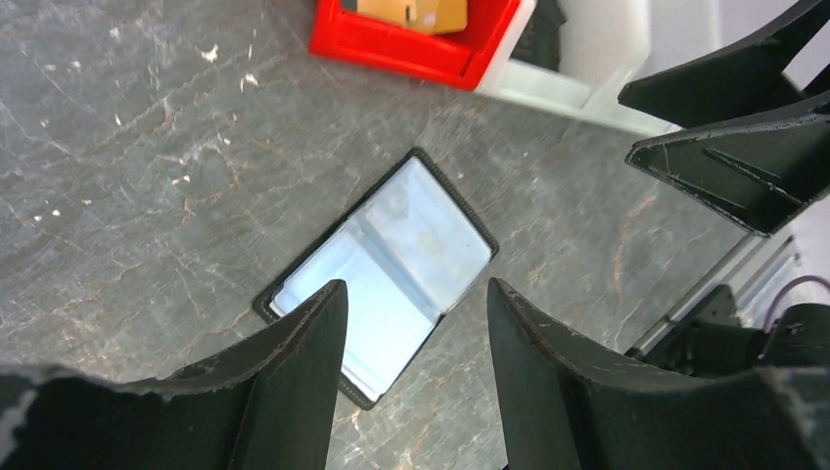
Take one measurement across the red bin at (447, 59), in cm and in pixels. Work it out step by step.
Actual span: about 12.2 cm
Edges: (309, 45), (497, 45)
Apparent span = 497 - 309 = 188 px
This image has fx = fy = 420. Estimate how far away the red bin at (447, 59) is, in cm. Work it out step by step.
Distance from the camera = focal length * actual span / apparent span = 420 * 12.2 / 188 = 27.3 cm
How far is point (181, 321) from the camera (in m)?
0.231
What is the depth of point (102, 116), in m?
0.219
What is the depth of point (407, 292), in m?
0.285
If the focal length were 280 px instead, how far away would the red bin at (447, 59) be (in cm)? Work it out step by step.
Distance from the camera = focal length * actual span / apparent span = 280 * 12.2 / 188 = 18.2 cm
